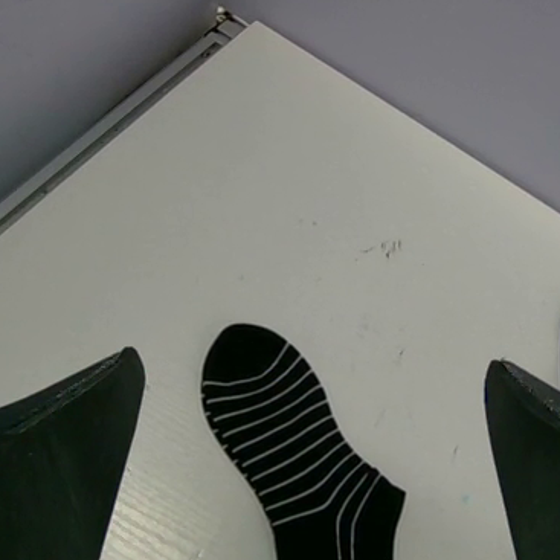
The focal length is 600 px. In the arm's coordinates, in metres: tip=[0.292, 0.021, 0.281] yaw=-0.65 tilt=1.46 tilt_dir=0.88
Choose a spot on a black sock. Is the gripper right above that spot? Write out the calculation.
Black sock: at (330, 505)
Going straight down, the gripper lands at: (175, 551)
Error right in the picture ~ 0.097 m
Error up in the picture ~ 0.035 m
Picture right, in the arm's axes = (cos(yaw), sin(yaw)) = (cos(-0.65), sin(-0.65)) = (0.796, -0.605)
Picture up, in the arm's axes = (-sin(yaw), cos(yaw)) = (0.605, 0.796)
Move = error right * picture right + error up * picture up = 0.097 * (0.796, -0.605) + 0.035 * (0.605, 0.796) = (0.098, -0.031) m
Goal = tip + move = (0.292, 0.021) + (0.098, -0.031) = (0.390, -0.010) m
Distance to move = sqrt(0.098**2 + (-0.031)**2) = 0.103 m
Lined up (within 0.02 m)? 0.103 >= 0.02, so no
